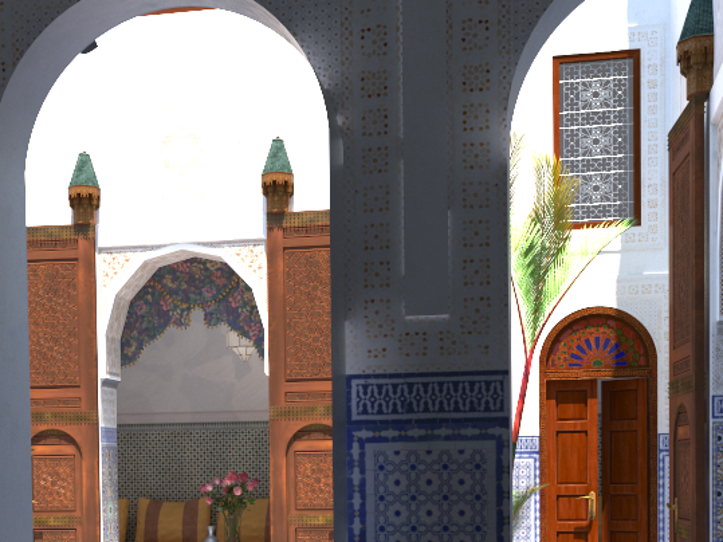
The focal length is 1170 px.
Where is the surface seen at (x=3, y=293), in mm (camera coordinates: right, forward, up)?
(-689, 2268, -40)

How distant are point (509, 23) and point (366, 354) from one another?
65 centimetres

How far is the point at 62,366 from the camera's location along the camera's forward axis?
23.4 feet

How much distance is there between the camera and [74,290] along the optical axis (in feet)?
23.7

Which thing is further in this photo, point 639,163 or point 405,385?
point 639,163

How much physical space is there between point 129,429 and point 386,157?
7.59 metres

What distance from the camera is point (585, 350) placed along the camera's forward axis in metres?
6.77

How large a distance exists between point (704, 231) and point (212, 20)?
3420 millimetres

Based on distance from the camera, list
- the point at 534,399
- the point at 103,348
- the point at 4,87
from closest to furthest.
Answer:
the point at 4,87
the point at 534,399
the point at 103,348

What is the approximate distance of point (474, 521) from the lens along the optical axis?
7.10 feet

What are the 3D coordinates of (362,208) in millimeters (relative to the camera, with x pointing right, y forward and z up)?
(1, 2292, 113)

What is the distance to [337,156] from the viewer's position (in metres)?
2.25

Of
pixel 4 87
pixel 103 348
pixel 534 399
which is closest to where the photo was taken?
pixel 4 87

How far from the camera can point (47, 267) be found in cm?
725

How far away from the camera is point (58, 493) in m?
7.03

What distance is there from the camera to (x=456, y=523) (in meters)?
2.17

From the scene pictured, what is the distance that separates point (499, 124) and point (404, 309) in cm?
38

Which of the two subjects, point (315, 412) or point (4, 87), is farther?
point (315, 412)

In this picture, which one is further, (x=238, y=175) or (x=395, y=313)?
(x=238, y=175)

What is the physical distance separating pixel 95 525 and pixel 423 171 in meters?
5.28

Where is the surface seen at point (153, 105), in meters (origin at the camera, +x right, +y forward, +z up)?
(-1.26, 7.39, 0.98)

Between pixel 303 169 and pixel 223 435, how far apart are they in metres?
2.98

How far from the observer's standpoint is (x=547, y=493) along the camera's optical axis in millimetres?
6666
